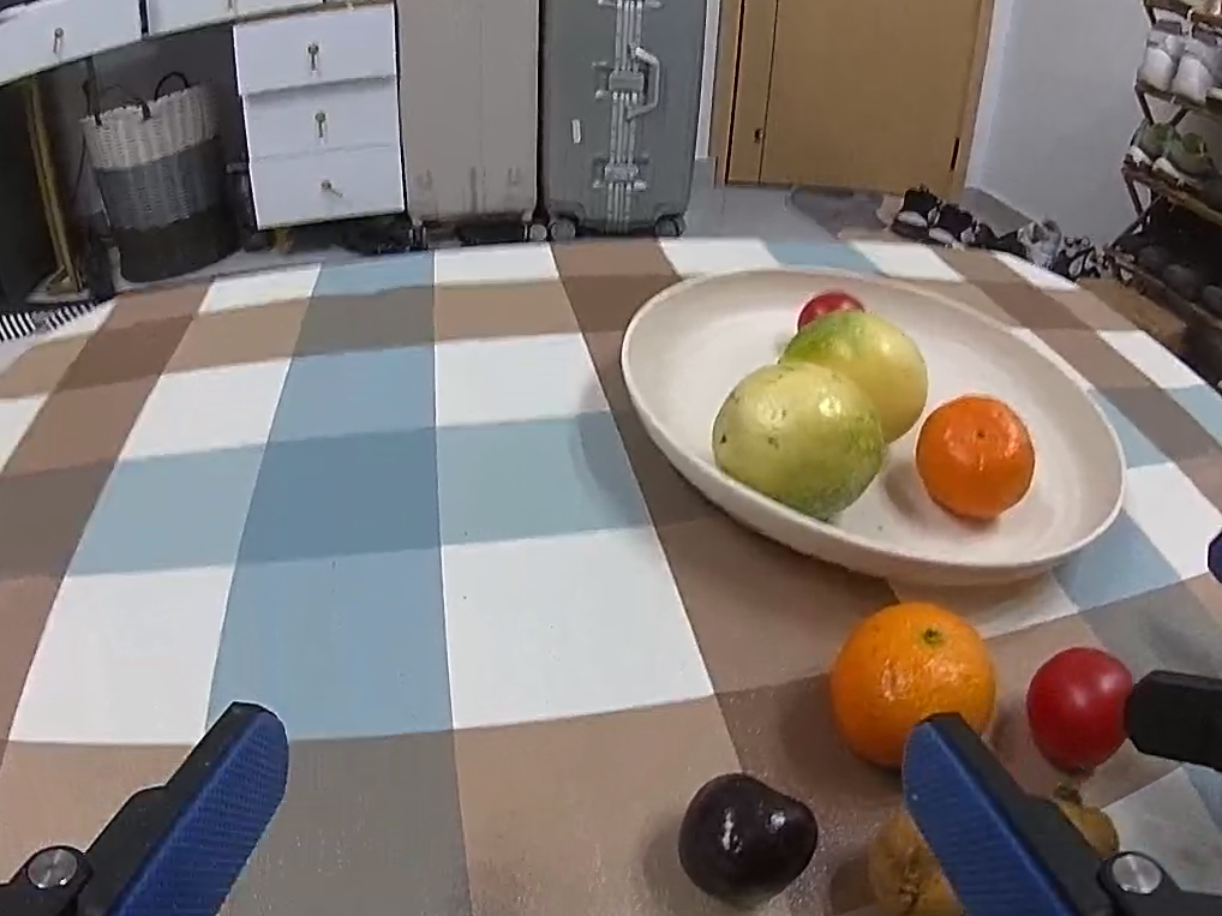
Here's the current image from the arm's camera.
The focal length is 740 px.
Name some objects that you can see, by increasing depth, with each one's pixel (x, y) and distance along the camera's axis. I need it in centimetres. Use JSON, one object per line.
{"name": "red cherry tomato", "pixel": [1076, 701], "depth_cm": 14.7}
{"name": "orange fruit", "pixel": [904, 665], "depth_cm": 14.8}
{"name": "orange fruit", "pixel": [975, 455], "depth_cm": 21.2}
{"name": "white round plate", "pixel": [687, 347], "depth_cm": 29.1}
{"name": "white drawer cabinet", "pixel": [334, 46], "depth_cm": 123.8}
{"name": "white drawer cabinet", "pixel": [355, 114], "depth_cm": 135.5}
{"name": "white drawer cabinet", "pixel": [295, 190], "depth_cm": 143.6}

